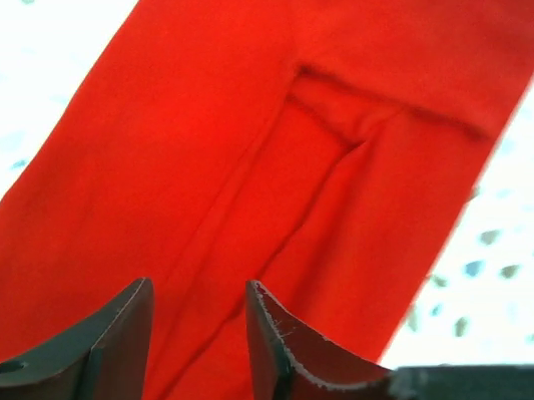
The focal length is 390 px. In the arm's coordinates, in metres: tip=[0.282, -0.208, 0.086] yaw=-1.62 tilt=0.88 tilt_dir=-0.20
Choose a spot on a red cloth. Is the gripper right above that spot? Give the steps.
Red cloth: pixel (292, 134)
Going straight down, the gripper lands at: (178, 270)
Offset right in the picture ≈ 0.067 m
Offset up in the picture ≈ 0.081 m
Picture right, in the arm's axes = (cos(yaw), sin(yaw)) = (cos(-1.62), sin(-1.62)) = (-0.049, -0.999)
Picture up, in the arm's axes = (-sin(yaw), cos(yaw)) = (0.999, -0.049)
Move = offset right × picture right + offset up × picture up = 0.067 × (-0.049, -0.999) + 0.081 × (0.999, -0.049) = (0.078, -0.071) m
Target = tip + move = (0.282, -0.208) + (0.078, -0.071) = (0.360, -0.279) m
Length of the move = √(0.078² + (-0.071)²) = 0.105 m
Lined up (within 0.02 m)? 0.105 ≥ 0.02, so no
